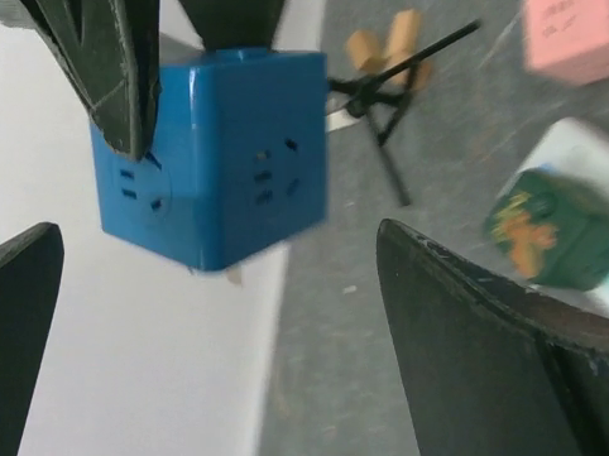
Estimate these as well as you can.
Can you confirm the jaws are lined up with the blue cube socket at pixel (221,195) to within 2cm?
Yes

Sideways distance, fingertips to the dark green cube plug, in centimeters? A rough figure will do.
Roughly 20cm right for the dark green cube plug.

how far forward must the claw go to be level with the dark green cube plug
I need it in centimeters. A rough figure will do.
9cm.

